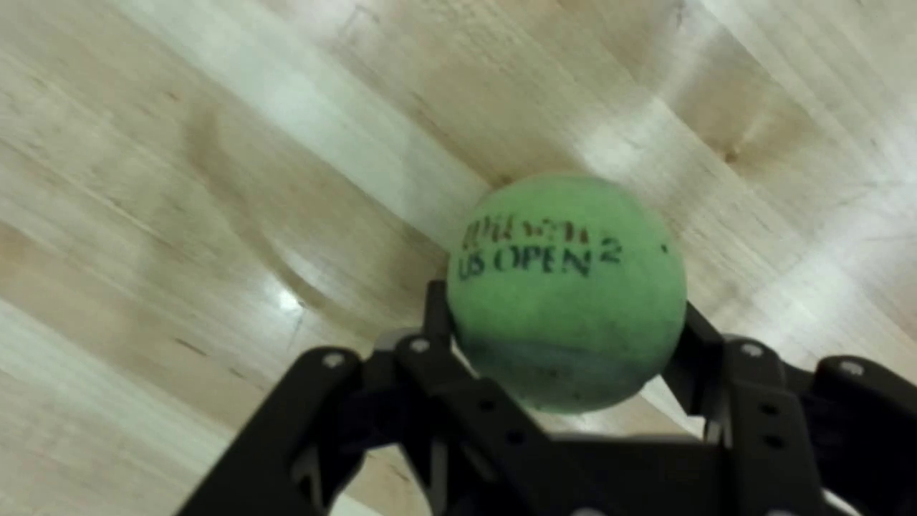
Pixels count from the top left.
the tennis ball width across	2.3 inches.
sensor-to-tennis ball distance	4.5 inches.
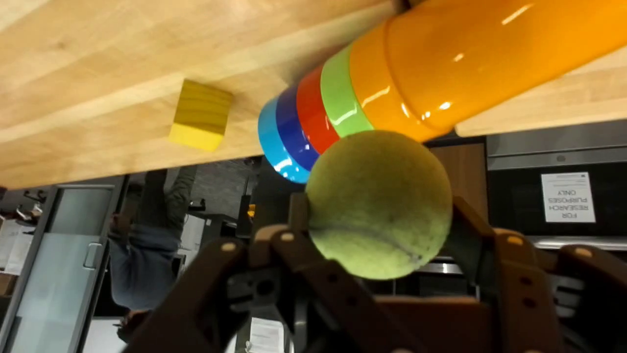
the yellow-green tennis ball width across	2.2 inches.
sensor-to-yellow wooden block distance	14.2 inches.
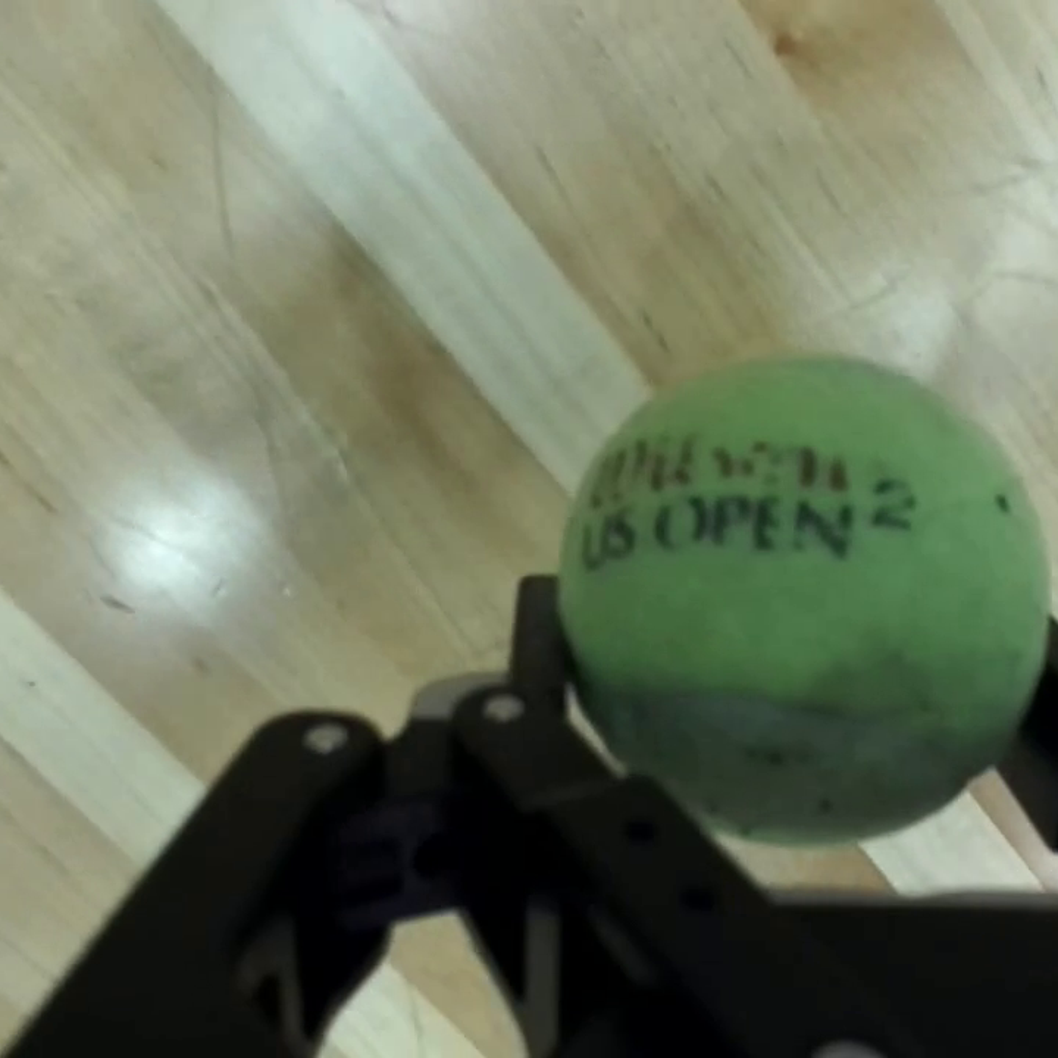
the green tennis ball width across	2.3 inches.
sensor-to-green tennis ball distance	4.7 inches.
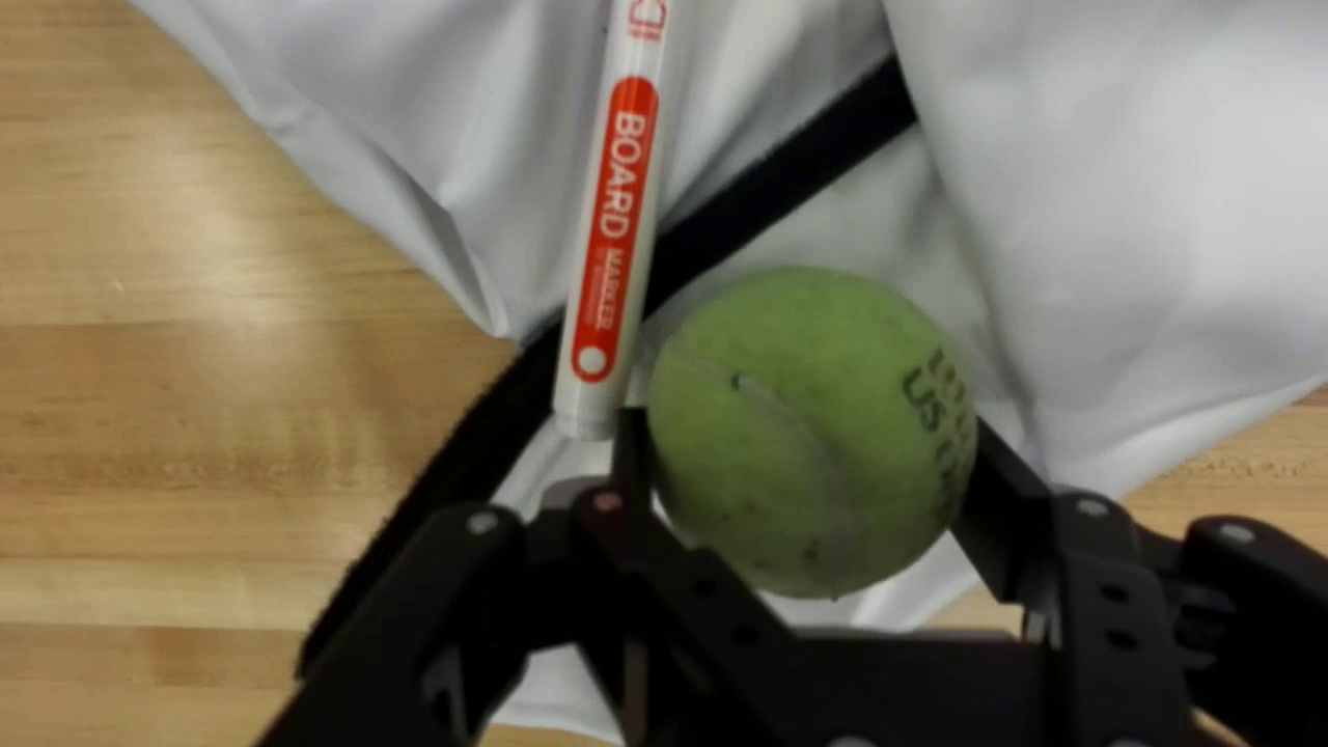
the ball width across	2.3 inches.
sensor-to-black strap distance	6.1 inches.
